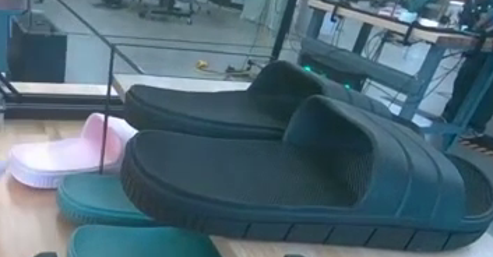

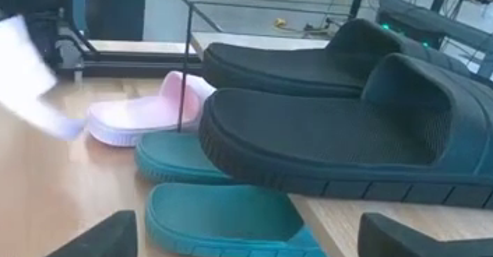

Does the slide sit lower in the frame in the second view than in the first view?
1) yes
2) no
2)
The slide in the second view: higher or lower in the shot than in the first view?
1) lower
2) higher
2)
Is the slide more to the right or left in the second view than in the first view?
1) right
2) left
1)
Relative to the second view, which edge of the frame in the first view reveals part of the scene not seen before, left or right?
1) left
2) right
2)
